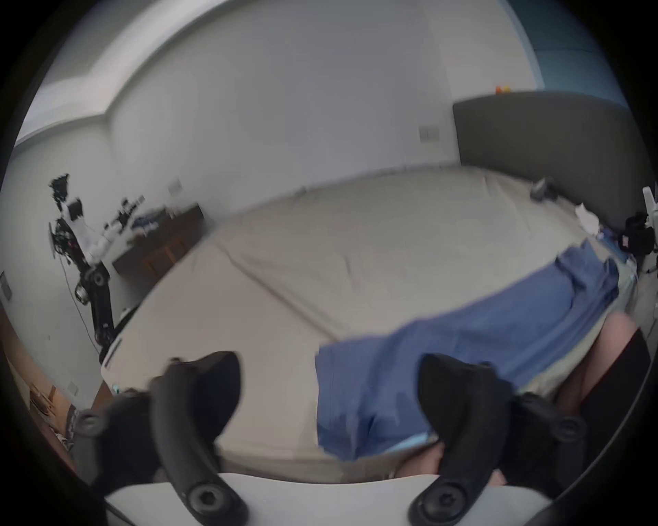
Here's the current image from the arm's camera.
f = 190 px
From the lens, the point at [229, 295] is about 49.5 centimetres away.
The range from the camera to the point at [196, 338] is 38.1 centimetres.
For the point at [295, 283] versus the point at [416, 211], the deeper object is the point at [416, 211].
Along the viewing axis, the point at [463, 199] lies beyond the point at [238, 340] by 23.7 centimetres.
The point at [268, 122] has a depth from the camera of 113.1 centimetres.
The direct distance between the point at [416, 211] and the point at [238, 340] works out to 62.7 centimetres.
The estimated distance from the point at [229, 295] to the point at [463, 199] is 85.0 centimetres.
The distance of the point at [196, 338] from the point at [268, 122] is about 142.6 centimetres.
